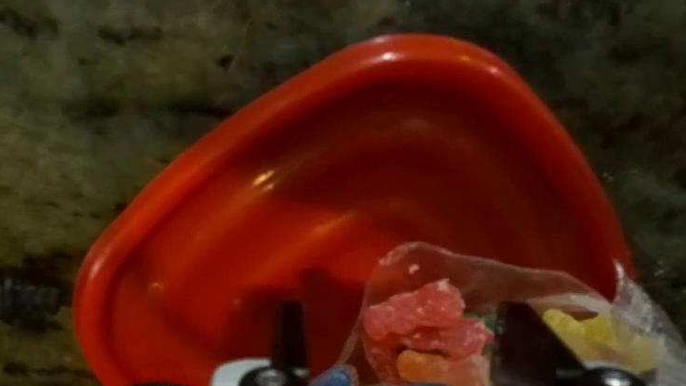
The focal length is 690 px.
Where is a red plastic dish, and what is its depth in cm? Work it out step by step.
Location: (403, 147)
Edge pixels: (79, 275), (573, 144)
Size in the image = √((573 - 79)² + (275 - 144)²) = 511 px
Physical size ≈ 14.0 cm
Distance from the camera = focal length × physical size / size in the image = 690 × 14.0 / 511 = 18.9 cm
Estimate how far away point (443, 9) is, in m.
0.175
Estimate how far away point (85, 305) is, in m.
0.198
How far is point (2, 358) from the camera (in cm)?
22.7
